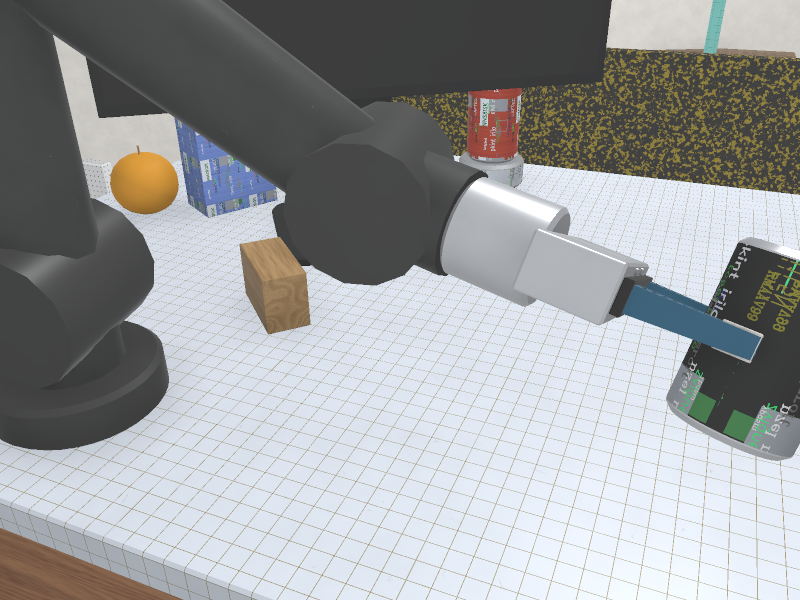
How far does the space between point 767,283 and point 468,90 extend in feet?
1.560

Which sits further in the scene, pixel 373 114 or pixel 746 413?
pixel 373 114

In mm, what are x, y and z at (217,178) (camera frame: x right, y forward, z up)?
(-217, 860, 145)

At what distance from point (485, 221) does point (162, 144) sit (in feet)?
9.613

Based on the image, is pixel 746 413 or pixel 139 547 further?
pixel 139 547

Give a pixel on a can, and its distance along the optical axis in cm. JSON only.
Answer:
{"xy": [493, 125], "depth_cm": 90.0}

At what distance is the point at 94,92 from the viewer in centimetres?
70.0

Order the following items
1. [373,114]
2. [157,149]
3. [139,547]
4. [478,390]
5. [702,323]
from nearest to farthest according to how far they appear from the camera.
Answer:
[702,323] → [139,547] → [373,114] → [478,390] → [157,149]

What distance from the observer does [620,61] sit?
0.989 metres

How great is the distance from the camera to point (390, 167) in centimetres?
44.3

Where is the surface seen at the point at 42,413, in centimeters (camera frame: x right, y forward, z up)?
(-24.1, 48.6, -7.6)

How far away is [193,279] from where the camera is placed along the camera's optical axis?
0.730 meters

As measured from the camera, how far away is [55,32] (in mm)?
417

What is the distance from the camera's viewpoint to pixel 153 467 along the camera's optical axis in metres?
0.487

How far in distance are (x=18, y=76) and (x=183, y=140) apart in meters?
0.449

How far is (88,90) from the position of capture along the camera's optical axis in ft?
9.762

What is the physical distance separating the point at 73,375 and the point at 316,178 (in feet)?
0.734

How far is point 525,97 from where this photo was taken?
106.2cm
